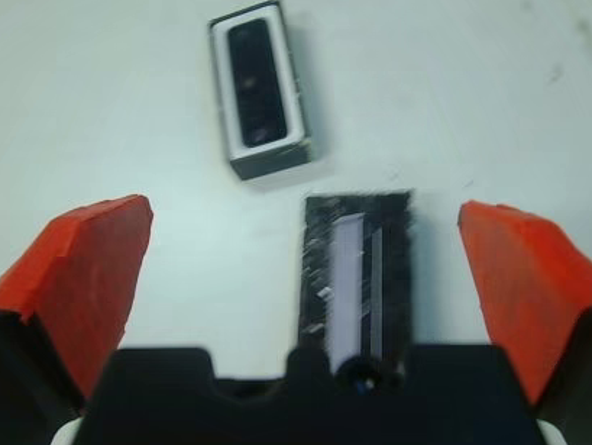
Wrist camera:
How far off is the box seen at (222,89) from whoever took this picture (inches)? 10.2 inches
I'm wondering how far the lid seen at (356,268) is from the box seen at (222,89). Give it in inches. 5.5 inches
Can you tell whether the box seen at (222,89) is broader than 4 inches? no
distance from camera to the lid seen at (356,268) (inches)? 7.8 inches
